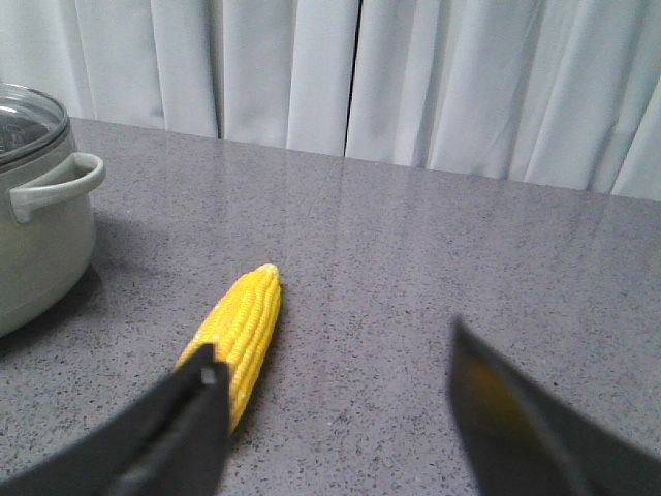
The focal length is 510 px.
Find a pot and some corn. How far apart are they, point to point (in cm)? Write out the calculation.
Pot: at (46, 178), depth ≈ 34.6 cm
Corn: at (240, 326), depth ≈ 34.8 cm
Offset in the image plane ≈ 16.4 cm
Depth offset = 34.8 - 34.6 = 0.2 cm
Distance = sqrt(offset in the image plane^2 + depth offset^2) = sqrt(16.4^2 + 0.2^2) = 16.4 cm
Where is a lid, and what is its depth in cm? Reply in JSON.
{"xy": [33, 118], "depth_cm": 42.5}
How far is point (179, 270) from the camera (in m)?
0.479
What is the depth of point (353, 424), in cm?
34.1
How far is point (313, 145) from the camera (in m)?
0.773
